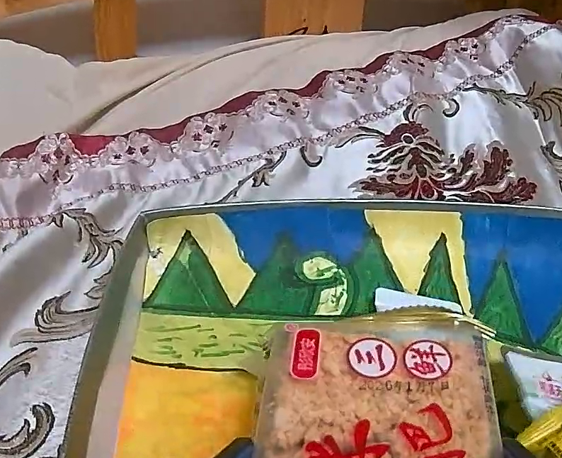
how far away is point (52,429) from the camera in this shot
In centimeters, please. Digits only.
22.0
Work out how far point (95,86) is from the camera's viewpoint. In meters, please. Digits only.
0.483
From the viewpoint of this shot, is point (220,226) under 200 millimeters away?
No.
